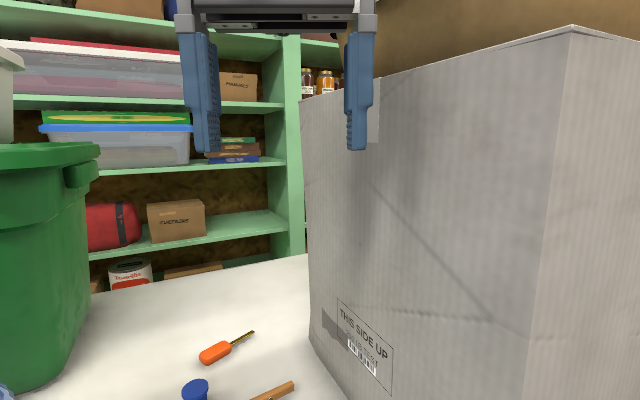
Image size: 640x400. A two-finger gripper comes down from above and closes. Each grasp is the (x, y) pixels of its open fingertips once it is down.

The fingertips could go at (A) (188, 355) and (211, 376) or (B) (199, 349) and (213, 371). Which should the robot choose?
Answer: B

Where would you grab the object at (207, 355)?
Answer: [[195, 365], [248, 343]]

